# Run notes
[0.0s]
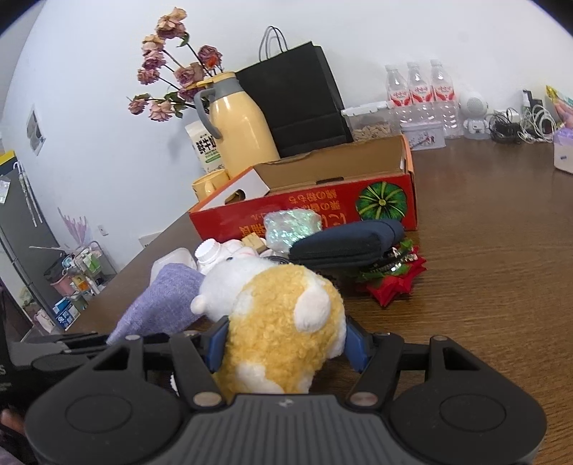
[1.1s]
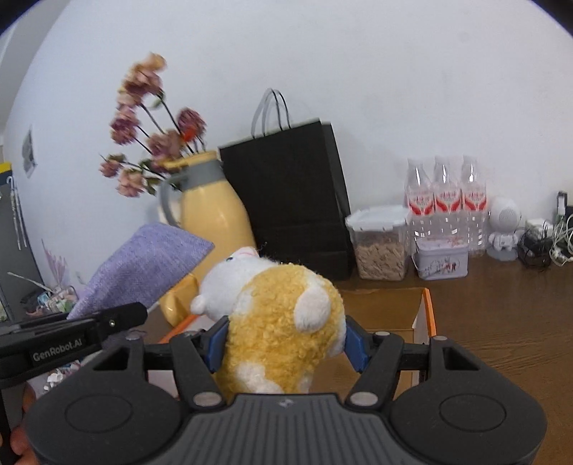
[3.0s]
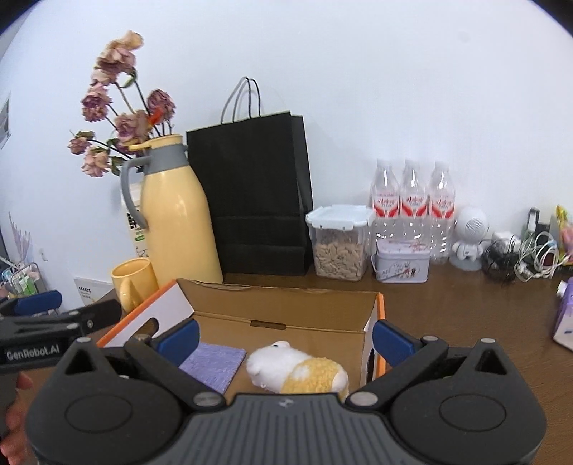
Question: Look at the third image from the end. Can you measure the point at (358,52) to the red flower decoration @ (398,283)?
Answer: about 26.9 in

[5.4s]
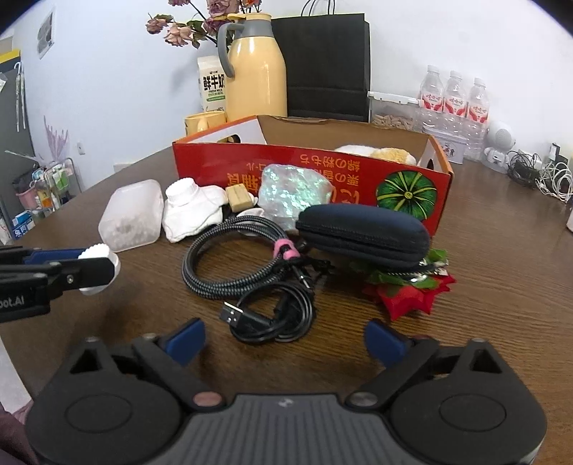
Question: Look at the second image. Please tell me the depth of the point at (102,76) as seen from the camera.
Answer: about 27.7 in

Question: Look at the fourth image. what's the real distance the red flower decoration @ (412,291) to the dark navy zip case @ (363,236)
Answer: about 2.2 in

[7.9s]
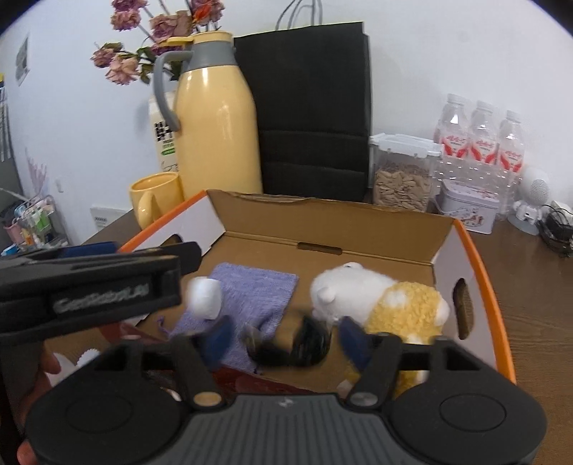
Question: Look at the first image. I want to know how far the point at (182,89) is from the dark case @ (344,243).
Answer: about 26.1 in

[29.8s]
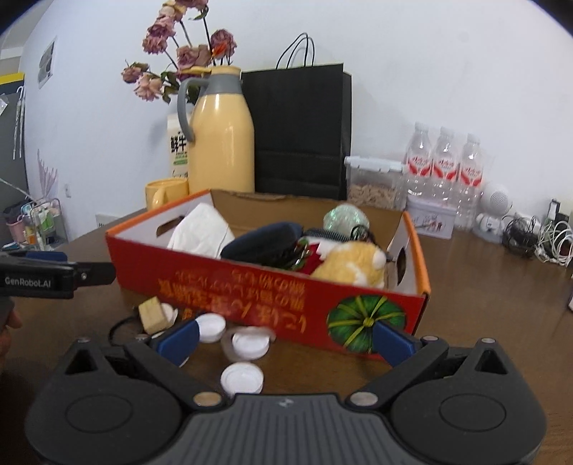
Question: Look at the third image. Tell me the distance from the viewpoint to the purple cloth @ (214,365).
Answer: about 12.6 in

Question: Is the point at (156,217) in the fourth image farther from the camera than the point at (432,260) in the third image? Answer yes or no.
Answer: no

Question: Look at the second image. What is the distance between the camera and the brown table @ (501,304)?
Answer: about 12.7 in

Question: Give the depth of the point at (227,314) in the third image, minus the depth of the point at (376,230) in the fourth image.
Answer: 11.9 in

